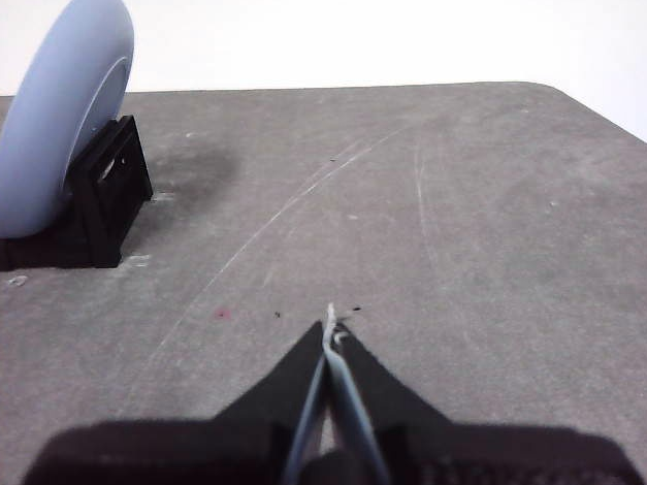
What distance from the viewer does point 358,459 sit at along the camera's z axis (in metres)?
0.086

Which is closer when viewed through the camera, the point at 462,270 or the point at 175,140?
the point at 462,270

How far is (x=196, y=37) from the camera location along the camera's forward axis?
0.690 m

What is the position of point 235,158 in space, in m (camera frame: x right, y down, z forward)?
(-0.097, -0.093, 0.518)

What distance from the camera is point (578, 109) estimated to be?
0.647 metres

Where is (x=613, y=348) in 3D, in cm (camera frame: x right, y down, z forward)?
(17.4, 6.4, 27.9)

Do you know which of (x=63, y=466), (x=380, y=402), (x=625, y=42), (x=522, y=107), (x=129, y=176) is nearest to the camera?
(x=63, y=466)

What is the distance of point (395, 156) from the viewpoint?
521 millimetres

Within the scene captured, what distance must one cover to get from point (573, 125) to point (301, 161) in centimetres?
35.9

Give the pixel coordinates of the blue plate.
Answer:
(55,130)

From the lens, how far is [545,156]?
515mm

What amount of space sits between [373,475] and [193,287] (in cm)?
27.4

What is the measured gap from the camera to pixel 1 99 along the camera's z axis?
2.279ft

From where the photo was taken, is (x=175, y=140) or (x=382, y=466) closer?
(x=382, y=466)

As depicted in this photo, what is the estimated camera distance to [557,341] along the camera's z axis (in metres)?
0.284

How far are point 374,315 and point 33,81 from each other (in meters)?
0.237

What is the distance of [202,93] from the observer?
0.720 metres

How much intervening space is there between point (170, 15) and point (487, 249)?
22.38 inches
